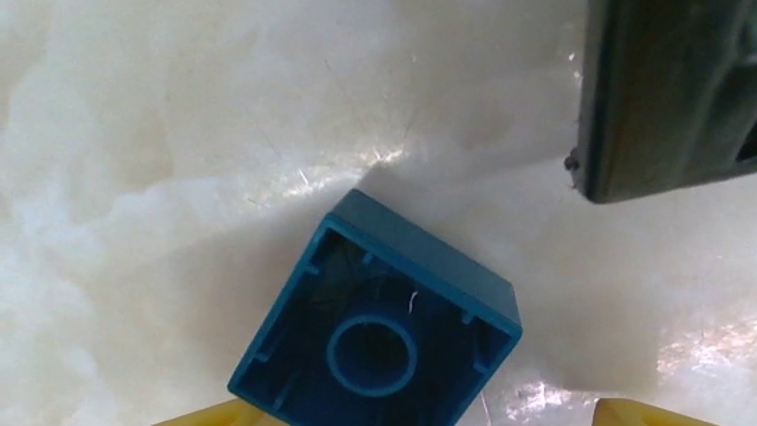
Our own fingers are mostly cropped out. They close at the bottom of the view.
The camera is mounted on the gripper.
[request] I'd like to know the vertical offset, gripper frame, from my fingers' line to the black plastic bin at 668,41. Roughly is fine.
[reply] Up: 7 centimeters
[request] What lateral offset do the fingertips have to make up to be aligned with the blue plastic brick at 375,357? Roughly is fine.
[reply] Left: 1 centimeter
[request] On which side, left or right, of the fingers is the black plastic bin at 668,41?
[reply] Right
